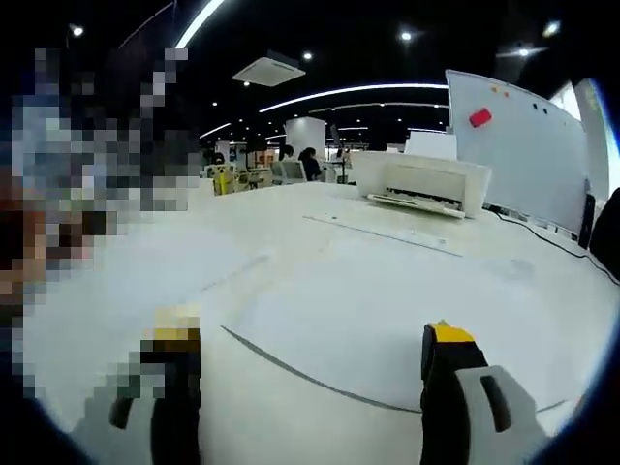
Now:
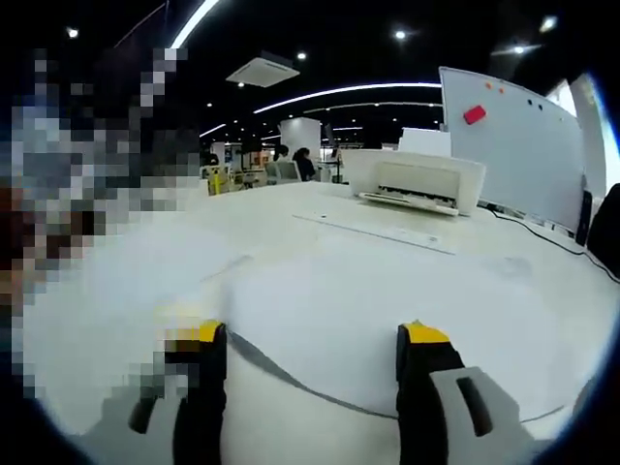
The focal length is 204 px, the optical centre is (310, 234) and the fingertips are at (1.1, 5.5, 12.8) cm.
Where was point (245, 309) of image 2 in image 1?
[259, 311]
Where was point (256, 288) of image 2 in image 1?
[270, 290]
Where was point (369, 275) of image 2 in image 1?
[382, 277]
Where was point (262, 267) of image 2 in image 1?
[274, 269]
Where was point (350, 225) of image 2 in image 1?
[360, 226]
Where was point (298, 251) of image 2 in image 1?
[311, 252]
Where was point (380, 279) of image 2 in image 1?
[393, 280]
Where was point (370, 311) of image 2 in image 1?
[386, 312]
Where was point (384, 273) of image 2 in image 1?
[396, 275]
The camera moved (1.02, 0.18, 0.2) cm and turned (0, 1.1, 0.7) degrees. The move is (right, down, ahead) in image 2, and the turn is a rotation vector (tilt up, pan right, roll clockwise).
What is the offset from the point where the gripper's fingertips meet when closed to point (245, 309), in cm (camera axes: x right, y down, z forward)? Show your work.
Match in image 1: (259, 311)
Lens distortion: too large to triangulate
Depth ≈ 13.9 cm
Right of the camera ≈ -4.8 cm
Down from the camera ≈ 5.5 cm
Offset = (right, down, depth) - fingertips = (-4.8, 5.5, 13.9) - (1.1, 5.5, 12.8) = (-5.9, 0.0, 1.1) cm
Would the fingertips close on that exact spot? no
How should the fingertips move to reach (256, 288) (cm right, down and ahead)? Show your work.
Match in image 1: (270, 290)
Lens distortion: too large to triangulate
Depth ≈ 16.6 cm
Right of the camera ≈ -4.7 cm
Down from the camera ≈ 4.6 cm
Offset = (right, down, depth) - fingertips = (-4.7, 4.6, 16.6) - (1.1, 5.5, 12.8) = (-5.8, -0.9, 3.8) cm
Would the fingertips close on that exact spot? no
